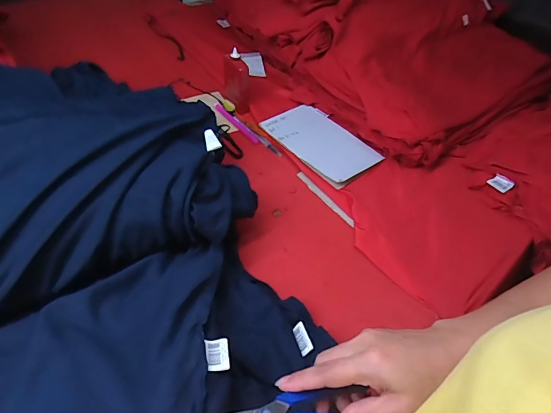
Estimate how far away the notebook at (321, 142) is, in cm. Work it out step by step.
Endpoints: (260, 122), (384, 159)
True span ≈ 23.4 cm
Span in pixels = √((384 - 260)² + (159 - 122)²) = 129 px
Focal length ≈ 360 px
Distance = focal length · true span / span in pixels = 360 · 23.4 / 129 = 65.3 cm
